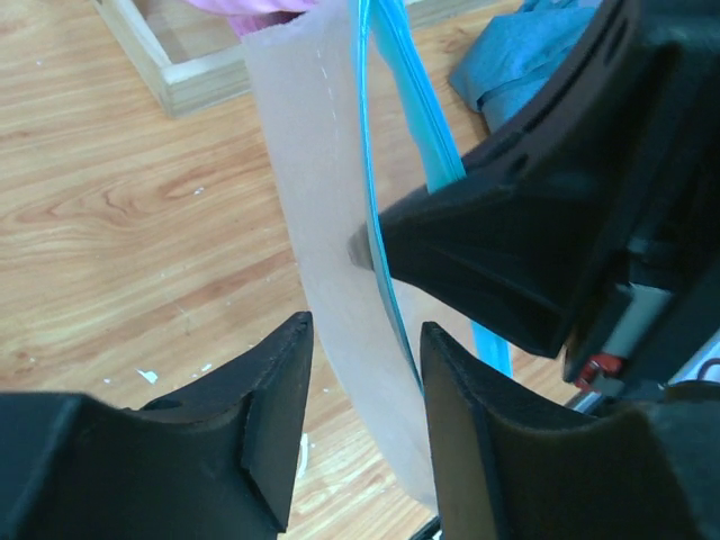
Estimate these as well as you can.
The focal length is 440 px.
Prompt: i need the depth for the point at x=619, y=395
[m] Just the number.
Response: 0.119

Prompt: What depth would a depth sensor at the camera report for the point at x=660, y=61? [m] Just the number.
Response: 0.069

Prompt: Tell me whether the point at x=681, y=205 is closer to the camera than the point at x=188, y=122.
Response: yes

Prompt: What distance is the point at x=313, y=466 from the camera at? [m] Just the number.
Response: 0.359

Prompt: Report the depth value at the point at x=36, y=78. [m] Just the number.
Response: 0.355

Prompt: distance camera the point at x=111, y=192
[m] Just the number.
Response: 0.354

